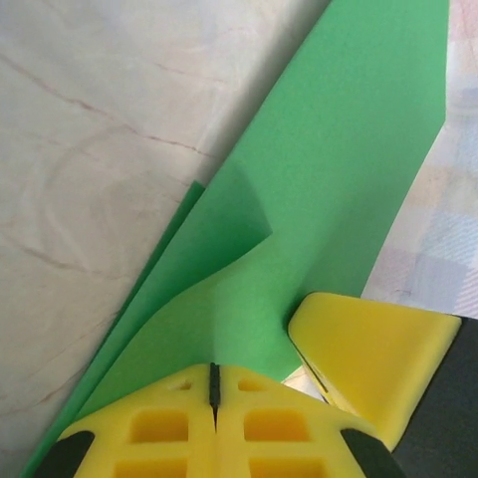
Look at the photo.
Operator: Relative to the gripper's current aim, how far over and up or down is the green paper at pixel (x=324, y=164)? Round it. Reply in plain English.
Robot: In its own frame, the gripper should go toward the green paper at pixel (x=324, y=164) by 3 cm to the right and 4 cm up.
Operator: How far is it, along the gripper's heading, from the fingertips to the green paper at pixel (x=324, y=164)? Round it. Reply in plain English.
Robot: The axial distance from the jaws to the green paper at pixel (x=324, y=164) is 4 cm.
